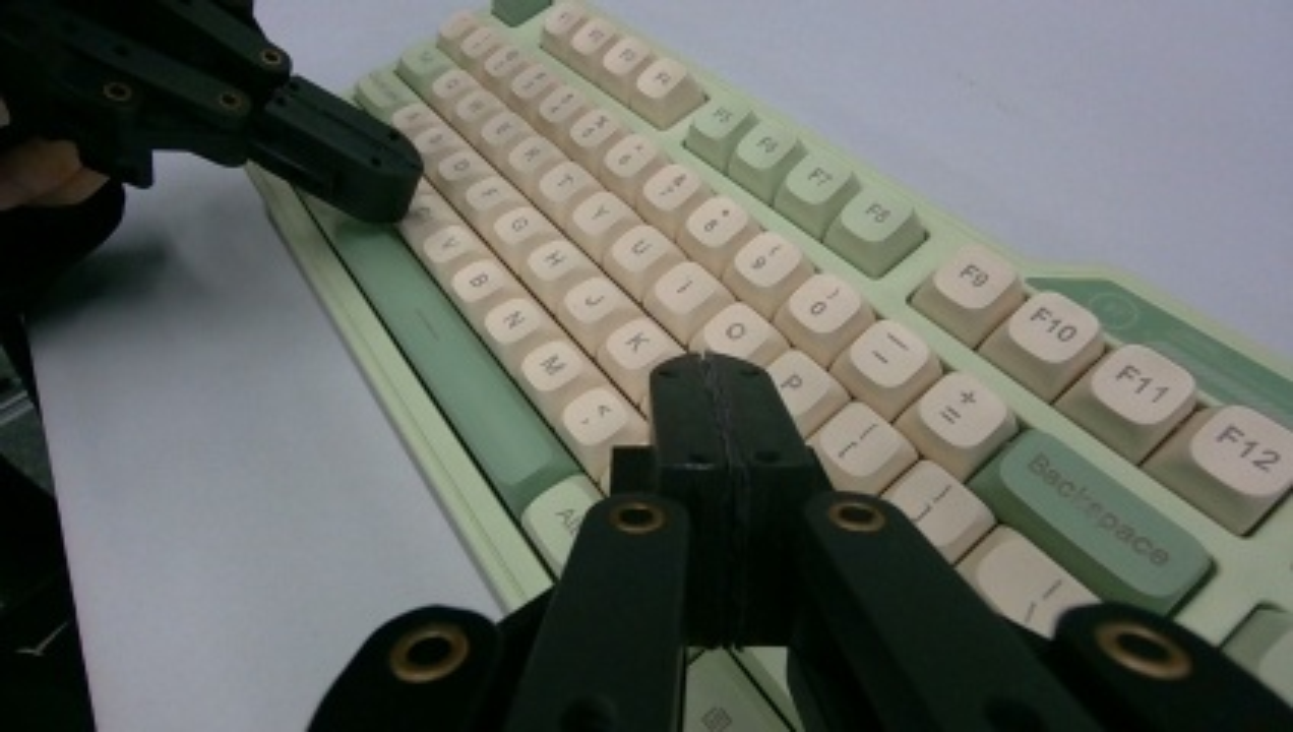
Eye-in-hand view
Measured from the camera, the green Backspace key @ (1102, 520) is 11.8cm away.
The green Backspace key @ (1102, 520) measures 1.8cm across.
